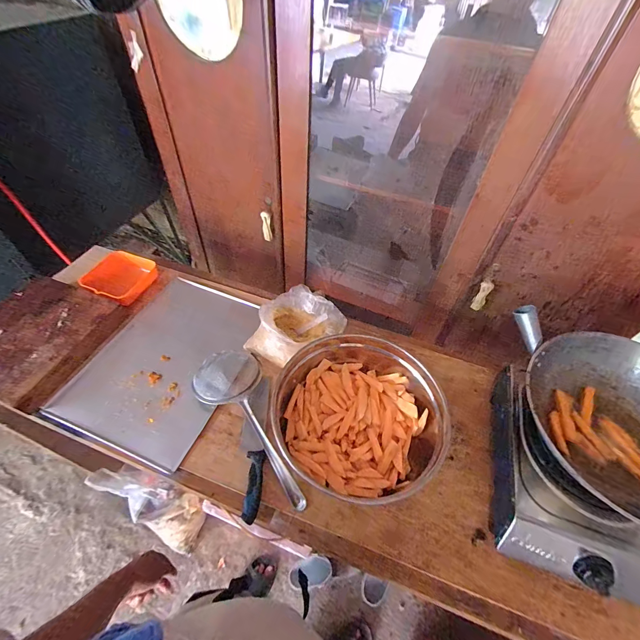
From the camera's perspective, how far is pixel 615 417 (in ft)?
2.101

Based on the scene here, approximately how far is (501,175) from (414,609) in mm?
1593

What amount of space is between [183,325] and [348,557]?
700 mm

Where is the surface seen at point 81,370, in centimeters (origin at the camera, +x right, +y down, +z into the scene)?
(-56.8, 11.9, 77.6)

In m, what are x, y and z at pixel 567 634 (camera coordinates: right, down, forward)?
(0.402, 0.511, 0.530)

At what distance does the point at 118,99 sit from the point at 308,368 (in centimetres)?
212.5

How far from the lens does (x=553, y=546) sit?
584 millimetres

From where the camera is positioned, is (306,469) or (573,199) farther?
(573,199)

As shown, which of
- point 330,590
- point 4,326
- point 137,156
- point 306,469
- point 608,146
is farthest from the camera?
point 137,156

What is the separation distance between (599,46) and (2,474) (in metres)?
2.688

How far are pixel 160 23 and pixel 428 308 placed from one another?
3.466 ft

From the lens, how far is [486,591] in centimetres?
55.2

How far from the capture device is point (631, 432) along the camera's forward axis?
62.3 cm

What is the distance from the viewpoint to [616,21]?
508 mm

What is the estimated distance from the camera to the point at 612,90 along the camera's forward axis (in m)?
0.567

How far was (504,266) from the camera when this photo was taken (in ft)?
2.820

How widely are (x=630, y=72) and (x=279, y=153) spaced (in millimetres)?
724

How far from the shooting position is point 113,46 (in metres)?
1.651

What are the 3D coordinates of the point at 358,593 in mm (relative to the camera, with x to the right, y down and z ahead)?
(151, 1076, 1285)

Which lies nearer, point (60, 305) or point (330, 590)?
point (60, 305)

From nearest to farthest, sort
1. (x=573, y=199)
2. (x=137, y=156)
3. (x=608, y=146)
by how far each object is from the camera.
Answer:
(x=608, y=146)
(x=573, y=199)
(x=137, y=156)

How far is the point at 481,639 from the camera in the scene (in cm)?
107.3
